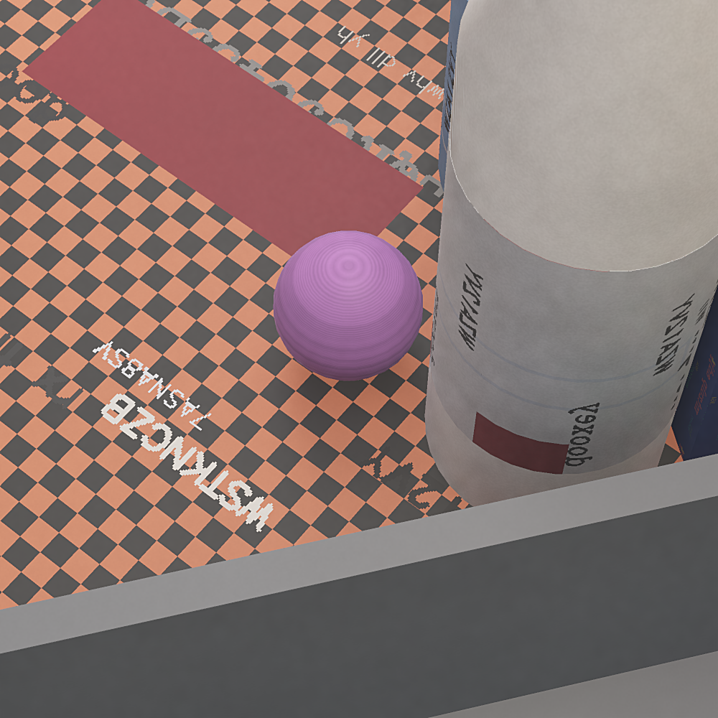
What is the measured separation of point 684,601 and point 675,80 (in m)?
0.169

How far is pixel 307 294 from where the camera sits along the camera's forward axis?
1.912ft

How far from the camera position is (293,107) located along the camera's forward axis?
67.0cm

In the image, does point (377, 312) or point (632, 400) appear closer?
point (632, 400)

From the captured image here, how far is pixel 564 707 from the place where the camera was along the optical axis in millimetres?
560

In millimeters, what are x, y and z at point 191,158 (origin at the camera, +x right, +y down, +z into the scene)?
(-57, -69, 659)

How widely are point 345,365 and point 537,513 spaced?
0.457ft

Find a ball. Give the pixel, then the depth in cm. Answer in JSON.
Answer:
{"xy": [347, 305], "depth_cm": 57.9}

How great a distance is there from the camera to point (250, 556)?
17.94 inches

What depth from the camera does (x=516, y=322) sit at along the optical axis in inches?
19.38

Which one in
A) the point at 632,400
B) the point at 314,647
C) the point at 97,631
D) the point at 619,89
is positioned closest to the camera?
the point at 619,89

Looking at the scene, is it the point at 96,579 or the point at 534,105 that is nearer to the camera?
the point at 534,105

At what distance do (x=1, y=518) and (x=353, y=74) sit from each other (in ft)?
0.667

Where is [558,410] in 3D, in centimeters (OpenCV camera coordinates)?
(5.4, 1.4, 52.3)

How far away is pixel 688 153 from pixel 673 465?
83mm

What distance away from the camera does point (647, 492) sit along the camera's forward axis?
0.465 meters

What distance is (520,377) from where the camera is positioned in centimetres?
51.4

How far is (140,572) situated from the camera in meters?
0.583
